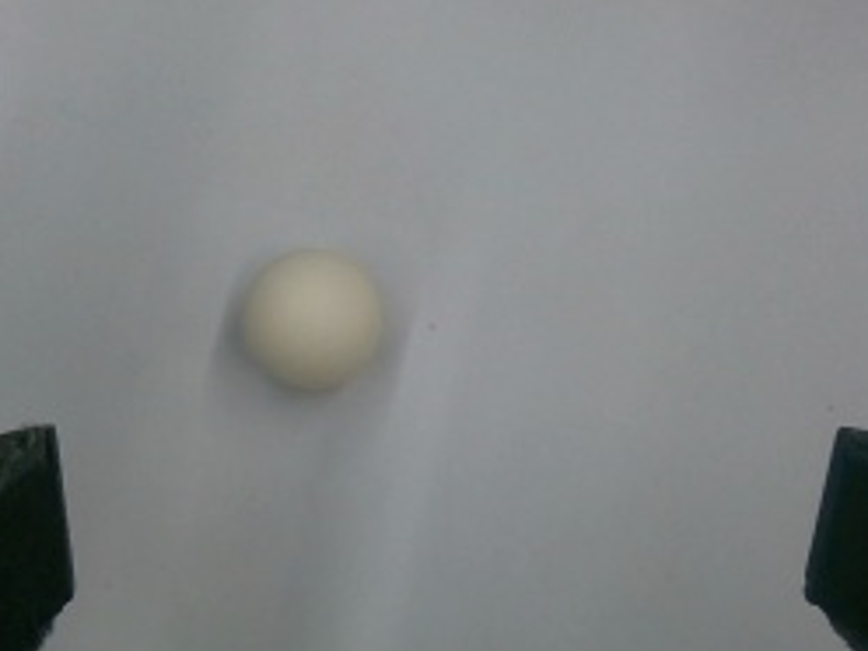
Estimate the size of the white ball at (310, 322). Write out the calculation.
Real size ≈ 3.9 cm
Edge pixels: (243, 322), (383, 322)
Size in pixels = 383 − 243 = 140 px
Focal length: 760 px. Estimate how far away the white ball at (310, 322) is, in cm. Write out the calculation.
Distance = focal length × real size / size in pixels = 760 × 3.9 / 140 = 21.2 cm
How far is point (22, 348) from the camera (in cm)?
24.7
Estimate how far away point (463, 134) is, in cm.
25.3
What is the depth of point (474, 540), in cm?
23.4
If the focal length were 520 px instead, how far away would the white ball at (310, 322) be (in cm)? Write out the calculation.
Distance = focal length × real size / size in pixels = 520 × 3.9 / 140 = 14.5 cm
